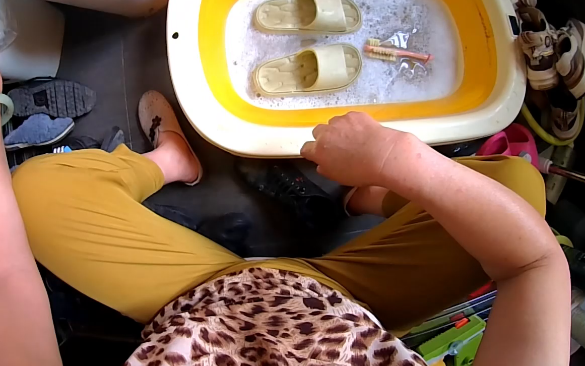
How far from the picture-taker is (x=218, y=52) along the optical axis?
60.5 centimetres

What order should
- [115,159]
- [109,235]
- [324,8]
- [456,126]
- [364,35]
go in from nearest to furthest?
[109,235], [115,159], [456,126], [324,8], [364,35]

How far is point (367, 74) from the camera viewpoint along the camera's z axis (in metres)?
0.683

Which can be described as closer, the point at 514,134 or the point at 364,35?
the point at 514,134

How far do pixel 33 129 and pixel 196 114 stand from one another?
496 millimetres

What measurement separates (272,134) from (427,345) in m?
0.501

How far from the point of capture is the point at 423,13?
2.193 feet

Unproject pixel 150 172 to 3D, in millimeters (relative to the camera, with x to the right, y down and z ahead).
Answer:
(-244, -16, 496)

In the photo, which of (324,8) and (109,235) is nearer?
(109,235)

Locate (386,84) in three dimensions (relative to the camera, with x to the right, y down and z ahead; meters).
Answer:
(0.228, -0.229, 0.688)

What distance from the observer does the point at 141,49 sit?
26.24 inches

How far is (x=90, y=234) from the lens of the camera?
0.305 metres

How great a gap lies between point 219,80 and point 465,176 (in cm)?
51.0

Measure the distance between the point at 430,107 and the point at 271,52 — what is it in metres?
0.388

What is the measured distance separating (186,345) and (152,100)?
23.06 inches

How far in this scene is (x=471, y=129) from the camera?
53.8 centimetres

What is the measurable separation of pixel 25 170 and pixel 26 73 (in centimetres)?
56.9

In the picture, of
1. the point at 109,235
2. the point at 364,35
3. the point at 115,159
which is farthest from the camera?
the point at 364,35

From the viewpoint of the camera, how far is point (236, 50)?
656 millimetres

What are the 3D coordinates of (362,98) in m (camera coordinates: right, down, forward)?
(0.166, -0.193, 0.691)

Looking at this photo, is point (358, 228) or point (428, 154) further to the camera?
point (358, 228)

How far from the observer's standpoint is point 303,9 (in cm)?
64.5

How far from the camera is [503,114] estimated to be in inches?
21.15
